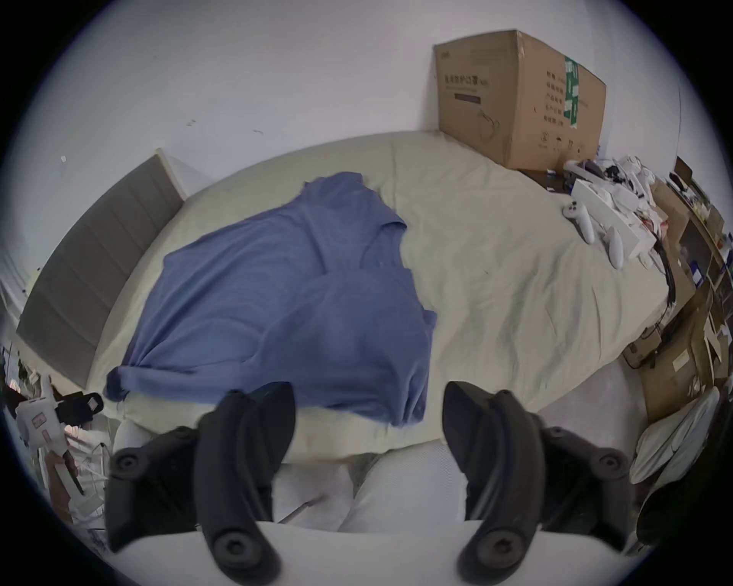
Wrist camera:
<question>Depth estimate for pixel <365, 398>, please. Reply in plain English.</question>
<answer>Pixel <365, 398> is at a depth of 214 millimetres.</answer>
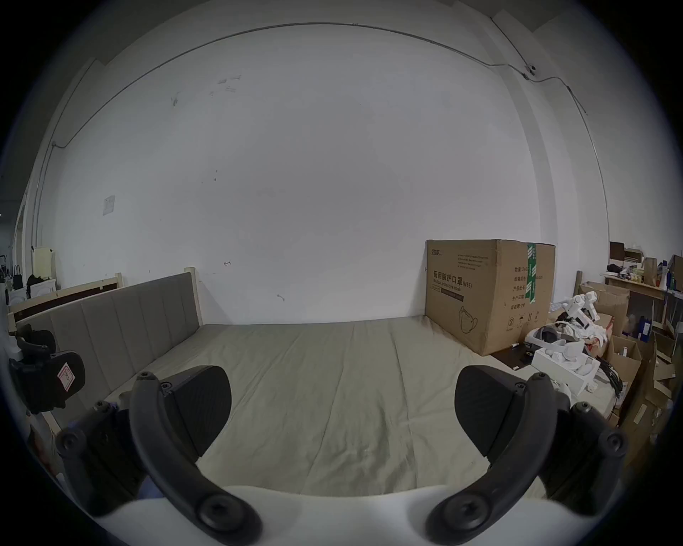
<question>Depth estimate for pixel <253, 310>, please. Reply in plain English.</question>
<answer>Pixel <253, 310> is at a depth of 1168 millimetres.</answer>
